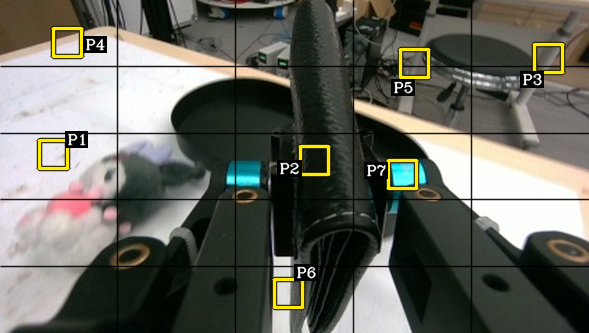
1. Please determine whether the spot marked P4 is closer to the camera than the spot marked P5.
Yes
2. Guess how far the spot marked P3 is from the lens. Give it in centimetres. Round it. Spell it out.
One hundred forty centimetres
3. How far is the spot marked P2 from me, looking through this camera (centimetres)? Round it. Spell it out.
Eight centimetres
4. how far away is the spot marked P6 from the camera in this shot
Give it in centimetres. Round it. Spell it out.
Twenty-two centimetres
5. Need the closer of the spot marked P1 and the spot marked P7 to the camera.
The spot marked P7
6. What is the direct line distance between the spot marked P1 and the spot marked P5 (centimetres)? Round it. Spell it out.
One hundred seventy centimetres
